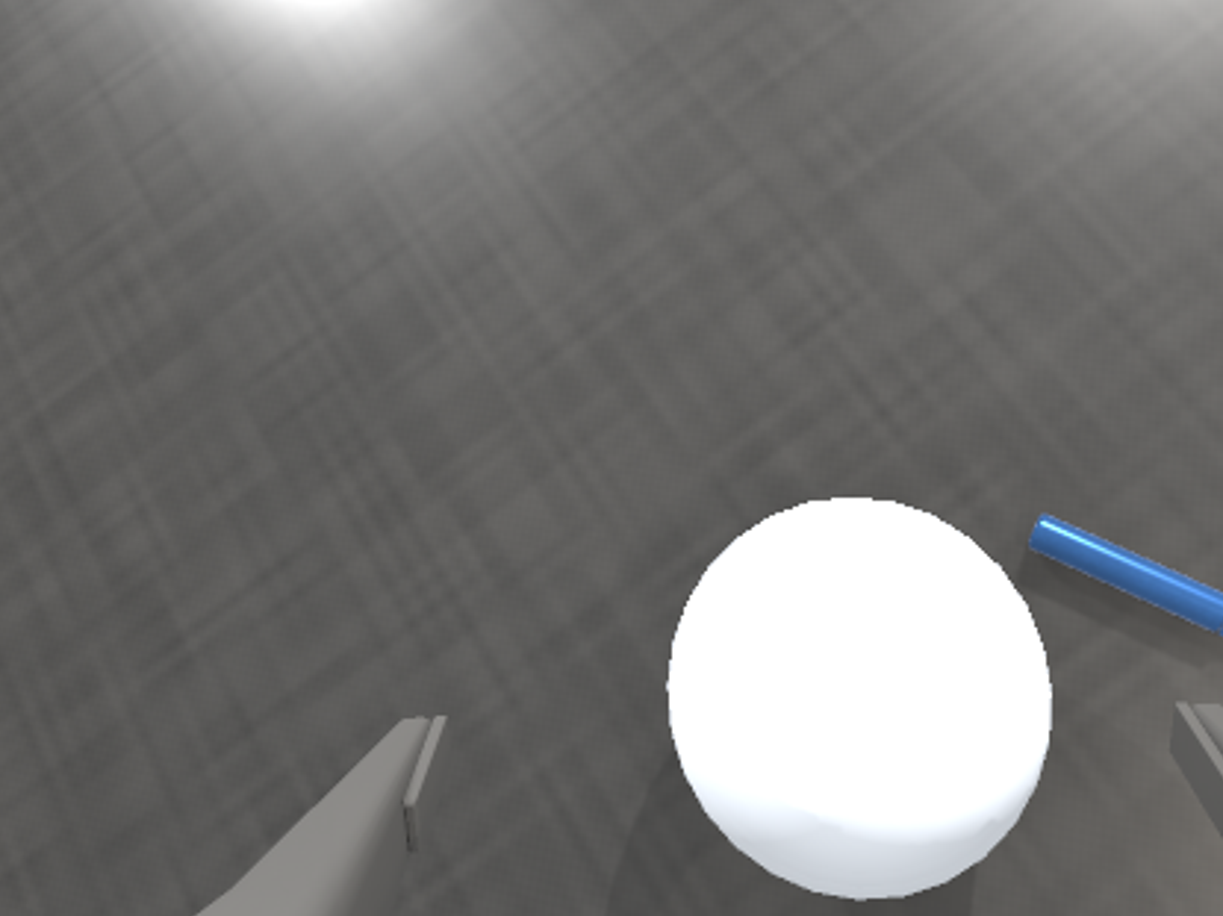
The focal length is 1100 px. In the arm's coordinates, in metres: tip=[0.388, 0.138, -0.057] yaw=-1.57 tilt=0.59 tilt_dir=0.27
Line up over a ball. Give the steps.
Ball: pixel (859, 699)
Going straight down, the gripper lands at: (822, 722)
Offset right in the picture ≈ 0.004 m
Offset up in the picture ≈ 0.003 m
Picture right, in the arm's axes = (cos(yaw), sin(yaw)) = (cos(-1.57), sin(-1.57)) = (0.001, -1.000)
Picture up, in the arm's axes = (-sin(yaw), cos(yaw)) = (1.000, 0.001)
Move = offset right × picture right + offset up × picture up = 0.004 × (0.001, -1.000) + 0.003 × (1.000, 0.001) = (0.003, -0.004) m
Goal = tip + move = (0.388, 0.138) + (0.003, -0.004) = (0.391, 0.134) m
Distance to move = √(0.003² + (-0.004)²) = 0.005 m
Lined up to begin with (within 0.02 m)? 0.005 < 0.02, so yes
